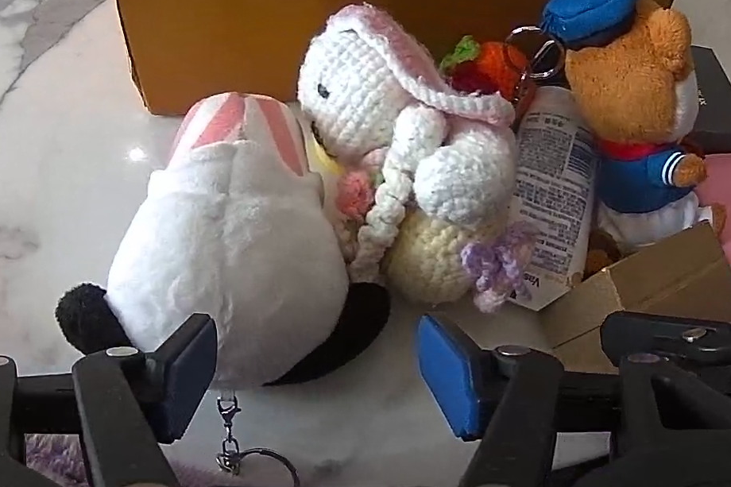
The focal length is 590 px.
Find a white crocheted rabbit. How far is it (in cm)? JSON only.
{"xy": [379, 103], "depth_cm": 21.1}
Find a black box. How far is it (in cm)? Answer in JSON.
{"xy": [723, 129], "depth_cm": 25.8}
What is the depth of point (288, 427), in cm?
21.0
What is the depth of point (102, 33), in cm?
34.0
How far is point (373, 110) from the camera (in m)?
0.212
